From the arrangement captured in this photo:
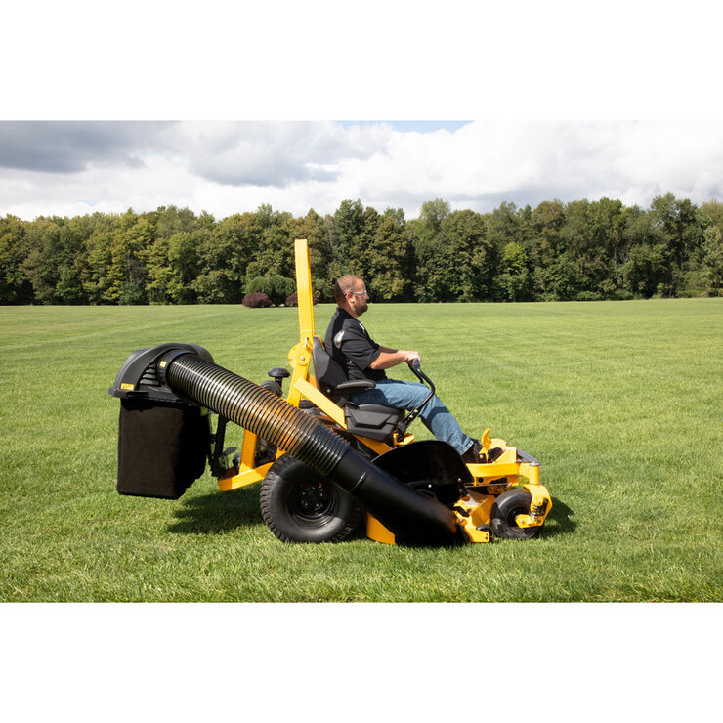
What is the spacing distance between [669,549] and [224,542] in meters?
2.97

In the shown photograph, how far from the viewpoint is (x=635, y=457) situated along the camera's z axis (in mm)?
6168

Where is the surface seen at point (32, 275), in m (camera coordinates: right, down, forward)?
(-23.14, -6.09, 42.34)

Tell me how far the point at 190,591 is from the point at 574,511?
116 inches

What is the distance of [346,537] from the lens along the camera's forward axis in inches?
156

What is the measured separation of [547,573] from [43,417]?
720cm

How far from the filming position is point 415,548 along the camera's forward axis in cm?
391

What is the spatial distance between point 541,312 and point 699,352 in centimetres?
2218

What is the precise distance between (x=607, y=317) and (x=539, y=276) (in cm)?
3538

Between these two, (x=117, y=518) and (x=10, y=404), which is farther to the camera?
(x=10, y=404)

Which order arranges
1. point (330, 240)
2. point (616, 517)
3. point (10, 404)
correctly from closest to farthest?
point (616, 517)
point (10, 404)
point (330, 240)

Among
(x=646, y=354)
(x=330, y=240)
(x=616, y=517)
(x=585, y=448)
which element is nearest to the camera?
(x=616, y=517)

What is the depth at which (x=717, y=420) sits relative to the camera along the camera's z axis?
7.71m

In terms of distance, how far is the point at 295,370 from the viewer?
4125 millimetres

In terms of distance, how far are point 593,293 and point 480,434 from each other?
60.6 meters

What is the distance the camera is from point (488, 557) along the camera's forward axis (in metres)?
3.79

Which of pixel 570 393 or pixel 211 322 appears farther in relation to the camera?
pixel 211 322

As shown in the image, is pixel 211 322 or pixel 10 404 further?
pixel 211 322

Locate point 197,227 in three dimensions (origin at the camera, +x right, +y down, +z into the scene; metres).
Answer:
(-13.20, -10.83, 48.50)

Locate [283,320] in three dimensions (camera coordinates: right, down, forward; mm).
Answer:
(-3642, -1901, 28203)

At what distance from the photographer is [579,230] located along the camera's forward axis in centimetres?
6512

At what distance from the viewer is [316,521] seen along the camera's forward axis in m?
4.04

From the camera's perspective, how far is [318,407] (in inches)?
166
